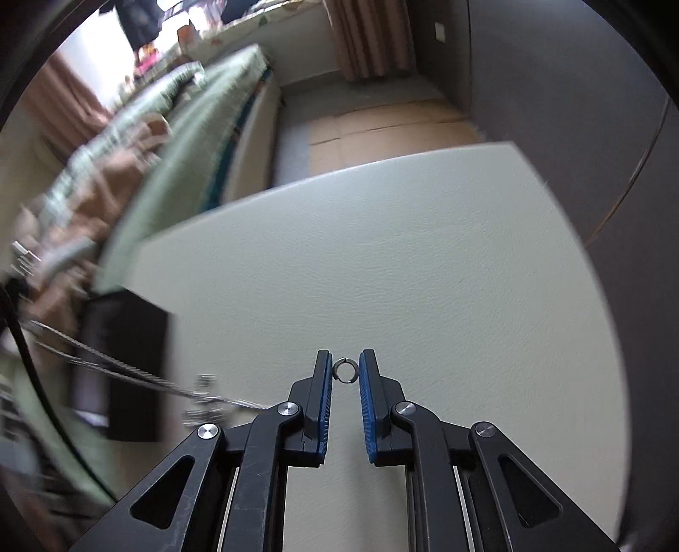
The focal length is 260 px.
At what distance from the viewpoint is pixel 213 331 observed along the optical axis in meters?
0.19

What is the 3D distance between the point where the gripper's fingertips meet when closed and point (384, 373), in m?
0.03

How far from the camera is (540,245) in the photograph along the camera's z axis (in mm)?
145

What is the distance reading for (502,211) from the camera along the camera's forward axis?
0.537 feet

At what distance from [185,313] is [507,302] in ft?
0.83

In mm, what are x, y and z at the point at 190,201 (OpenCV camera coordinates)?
(-285, -170, 408)

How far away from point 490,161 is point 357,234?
0.457 ft

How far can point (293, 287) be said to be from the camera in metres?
0.19

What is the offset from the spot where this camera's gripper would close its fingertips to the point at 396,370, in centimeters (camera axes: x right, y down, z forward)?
(3.0, 0.9, 1.7)

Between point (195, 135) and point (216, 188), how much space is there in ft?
0.47

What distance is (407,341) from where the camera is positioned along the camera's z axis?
0.15 metres

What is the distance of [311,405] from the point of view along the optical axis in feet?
0.26

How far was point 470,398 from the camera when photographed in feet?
0.42

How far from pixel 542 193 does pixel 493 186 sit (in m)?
0.05

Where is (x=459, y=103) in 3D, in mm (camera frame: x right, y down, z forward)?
(497, -806, 823)

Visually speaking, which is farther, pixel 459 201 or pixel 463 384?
pixel 459 201

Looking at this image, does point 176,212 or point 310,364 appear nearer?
point 310,364

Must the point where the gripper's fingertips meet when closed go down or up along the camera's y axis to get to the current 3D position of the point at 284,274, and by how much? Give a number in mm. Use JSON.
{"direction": "up", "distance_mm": 49}

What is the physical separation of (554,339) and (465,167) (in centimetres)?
15.4

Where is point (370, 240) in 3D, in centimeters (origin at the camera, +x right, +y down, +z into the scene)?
(1.9, -3.7, 18.5)

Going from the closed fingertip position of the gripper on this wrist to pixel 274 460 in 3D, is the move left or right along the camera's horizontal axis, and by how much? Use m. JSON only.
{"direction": "left", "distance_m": 0.018}

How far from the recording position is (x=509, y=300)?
14.0cm

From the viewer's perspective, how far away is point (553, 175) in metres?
0.45

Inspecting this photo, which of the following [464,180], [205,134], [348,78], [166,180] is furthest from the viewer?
[348,78]

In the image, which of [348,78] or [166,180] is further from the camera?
[348,78]

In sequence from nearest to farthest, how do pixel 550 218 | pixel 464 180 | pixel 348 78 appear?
pixel 550 218 → pixel 464 180 → pixel 348 78

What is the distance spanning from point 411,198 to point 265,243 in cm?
12.3
